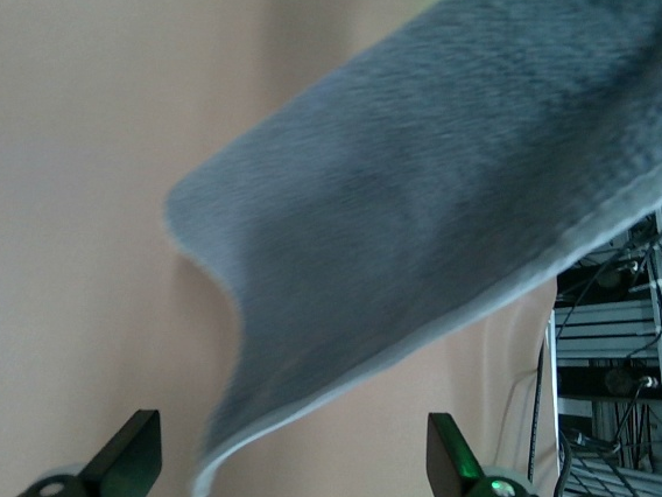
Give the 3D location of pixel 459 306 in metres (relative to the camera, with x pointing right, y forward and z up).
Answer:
(0.048, 0.168, -0.021)

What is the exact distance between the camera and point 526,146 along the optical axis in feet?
0.593

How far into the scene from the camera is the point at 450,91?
193 millimetres

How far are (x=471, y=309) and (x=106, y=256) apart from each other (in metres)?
0.330

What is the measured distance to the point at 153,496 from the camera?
1.202 feet

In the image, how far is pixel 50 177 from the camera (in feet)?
1.223

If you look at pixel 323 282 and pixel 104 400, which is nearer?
pixel 323 282

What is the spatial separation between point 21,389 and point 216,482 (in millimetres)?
177

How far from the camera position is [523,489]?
105 millimetres

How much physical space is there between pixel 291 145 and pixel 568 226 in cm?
14.0

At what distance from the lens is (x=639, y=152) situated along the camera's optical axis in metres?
0.142

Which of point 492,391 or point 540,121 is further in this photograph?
point 492,391

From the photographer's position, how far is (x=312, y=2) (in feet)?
1.908

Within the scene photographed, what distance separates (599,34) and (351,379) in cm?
16.4

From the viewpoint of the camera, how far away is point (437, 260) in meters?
0.192

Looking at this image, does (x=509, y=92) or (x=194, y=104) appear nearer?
(x=509, y=92)

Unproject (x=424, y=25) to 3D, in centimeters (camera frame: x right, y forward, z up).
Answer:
(4.1, 19.6, 9.7)

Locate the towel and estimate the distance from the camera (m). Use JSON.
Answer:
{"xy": [437, 189], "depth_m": 0.200}
